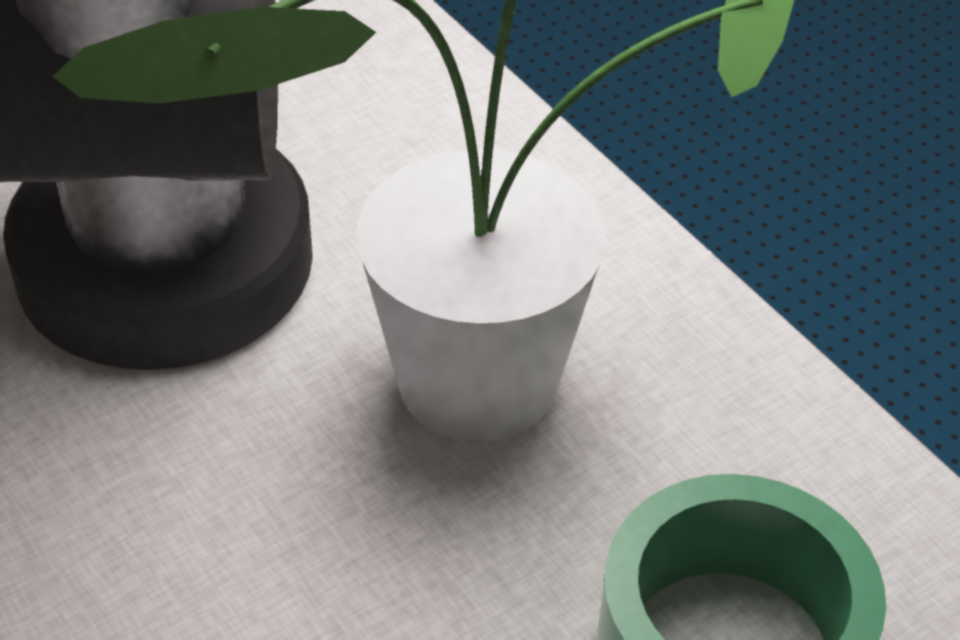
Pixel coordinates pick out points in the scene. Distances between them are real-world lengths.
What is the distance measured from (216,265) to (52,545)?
13.8 centimetres

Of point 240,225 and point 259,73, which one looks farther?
point 240,225

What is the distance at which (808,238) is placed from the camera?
1.848 m

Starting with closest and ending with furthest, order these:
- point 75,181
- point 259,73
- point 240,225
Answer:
point 259,73
point 75,181
point 240,225

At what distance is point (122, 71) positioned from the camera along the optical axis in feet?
1.546

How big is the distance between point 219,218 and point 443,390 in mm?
127

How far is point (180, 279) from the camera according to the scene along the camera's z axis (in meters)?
0.727

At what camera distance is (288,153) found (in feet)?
2.742

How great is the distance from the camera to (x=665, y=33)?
2.093ft

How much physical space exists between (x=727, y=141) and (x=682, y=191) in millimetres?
103

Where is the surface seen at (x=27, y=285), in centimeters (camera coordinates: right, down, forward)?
(-19.2, -1.5, 72.8)

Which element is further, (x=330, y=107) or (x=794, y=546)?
(x=330, y=107)

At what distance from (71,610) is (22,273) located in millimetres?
156

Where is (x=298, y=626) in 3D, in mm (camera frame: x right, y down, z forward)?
(-69, 116, 651)

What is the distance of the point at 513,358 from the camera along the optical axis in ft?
2.178

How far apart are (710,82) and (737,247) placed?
0.912ft

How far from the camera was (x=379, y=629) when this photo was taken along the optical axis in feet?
2.136

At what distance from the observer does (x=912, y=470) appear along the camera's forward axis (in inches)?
27.84

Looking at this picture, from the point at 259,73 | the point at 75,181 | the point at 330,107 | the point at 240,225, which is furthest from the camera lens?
the point at 330,107

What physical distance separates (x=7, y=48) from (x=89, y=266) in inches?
4.70

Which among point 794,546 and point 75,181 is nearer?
point 794,546

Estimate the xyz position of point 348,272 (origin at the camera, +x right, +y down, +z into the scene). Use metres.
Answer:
(-0.060, -0.022, 0.781)

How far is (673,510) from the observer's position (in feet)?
2.072
